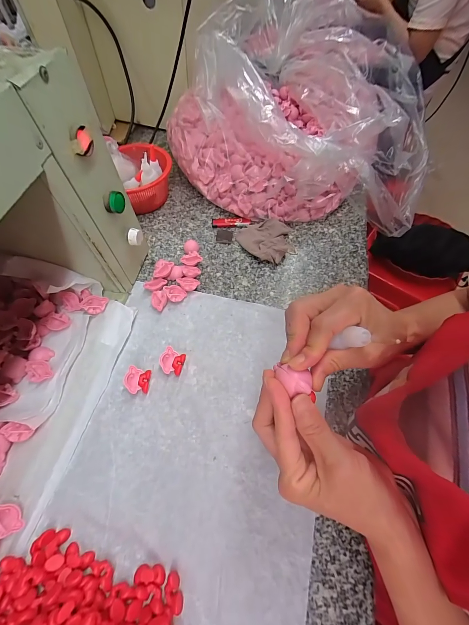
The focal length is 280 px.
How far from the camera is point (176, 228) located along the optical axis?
21.26 inches

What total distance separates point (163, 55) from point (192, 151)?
0.283 metres

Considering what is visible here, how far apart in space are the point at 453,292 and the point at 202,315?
0.345m

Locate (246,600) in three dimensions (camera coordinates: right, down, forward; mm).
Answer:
(12, 286, 274)

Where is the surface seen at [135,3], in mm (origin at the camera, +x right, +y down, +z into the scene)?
(-186, -578, 514)

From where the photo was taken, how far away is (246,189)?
521 millimetres

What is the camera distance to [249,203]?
1.732 ft

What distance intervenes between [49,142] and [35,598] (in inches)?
17.38

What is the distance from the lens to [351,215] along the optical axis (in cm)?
54.9

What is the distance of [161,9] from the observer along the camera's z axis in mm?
525

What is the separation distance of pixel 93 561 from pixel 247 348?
0.968 feet

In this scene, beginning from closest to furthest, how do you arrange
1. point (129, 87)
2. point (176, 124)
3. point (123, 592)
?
point (123, 592) → point (176, 124) → point (129, 87)

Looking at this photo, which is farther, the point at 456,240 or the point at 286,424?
the point at 456,240

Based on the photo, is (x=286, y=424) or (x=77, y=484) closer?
(x=286, y=424)

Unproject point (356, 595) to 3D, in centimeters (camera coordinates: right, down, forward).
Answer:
(12.2, 28.4, 27.6)

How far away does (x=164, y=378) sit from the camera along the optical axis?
1.281ft

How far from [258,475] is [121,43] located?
2.781 ft

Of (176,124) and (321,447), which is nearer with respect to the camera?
(321,447)

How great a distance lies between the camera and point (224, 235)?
523mm

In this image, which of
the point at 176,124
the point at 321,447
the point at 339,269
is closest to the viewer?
the point at 321,447

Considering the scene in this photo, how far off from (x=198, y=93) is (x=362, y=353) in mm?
523

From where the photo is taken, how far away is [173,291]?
0.448m

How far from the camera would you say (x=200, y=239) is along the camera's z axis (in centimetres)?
52.6
